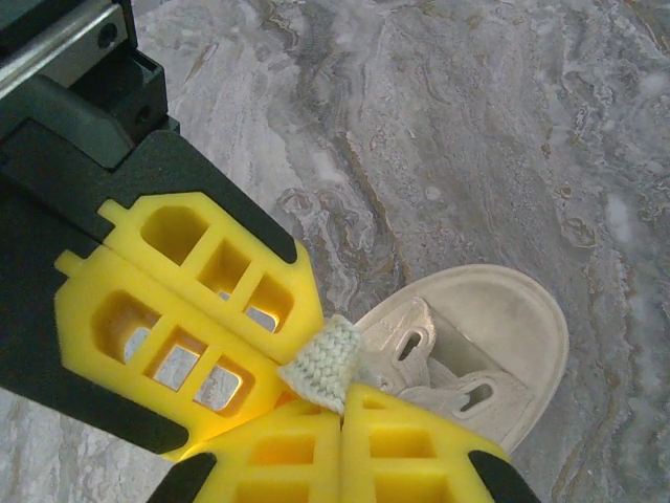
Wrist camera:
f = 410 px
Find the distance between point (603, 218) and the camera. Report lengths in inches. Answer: 9.9
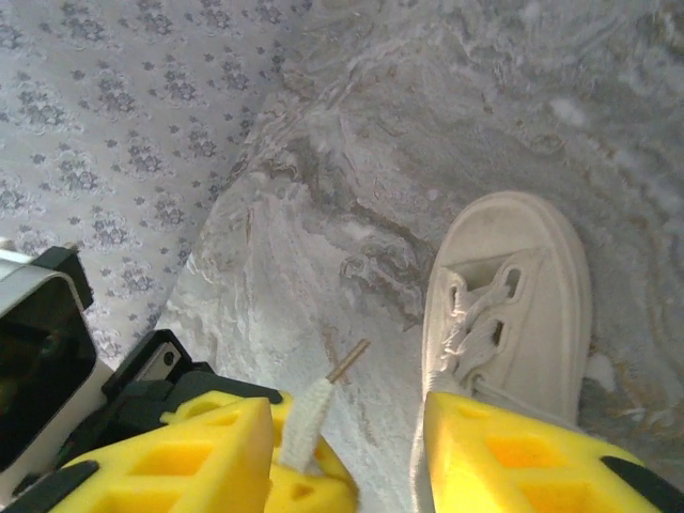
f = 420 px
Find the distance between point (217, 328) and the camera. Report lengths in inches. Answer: 19.9
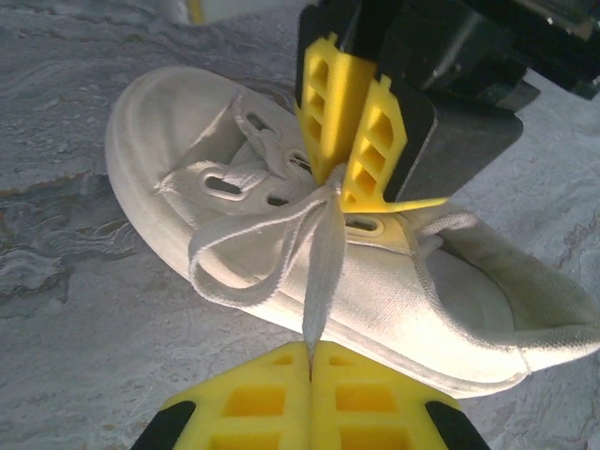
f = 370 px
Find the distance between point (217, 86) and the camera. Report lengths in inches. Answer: 7.3
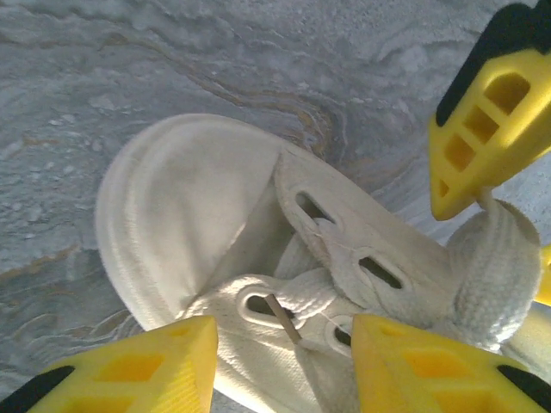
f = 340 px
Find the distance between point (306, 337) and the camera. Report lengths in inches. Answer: 4.3
